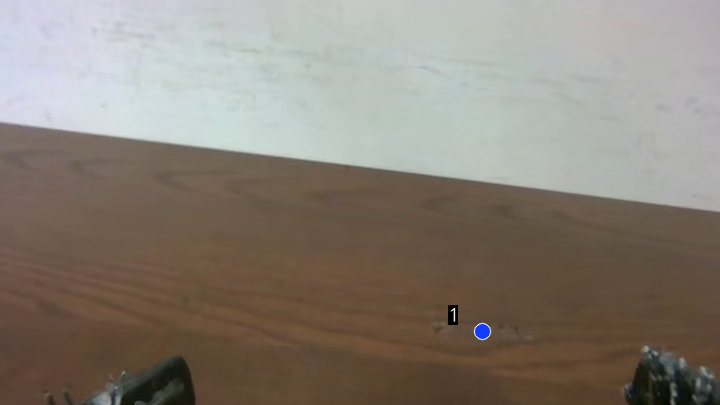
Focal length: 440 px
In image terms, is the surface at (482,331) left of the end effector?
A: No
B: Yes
A: No

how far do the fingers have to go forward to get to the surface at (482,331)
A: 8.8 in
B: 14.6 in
A: 8.8 in

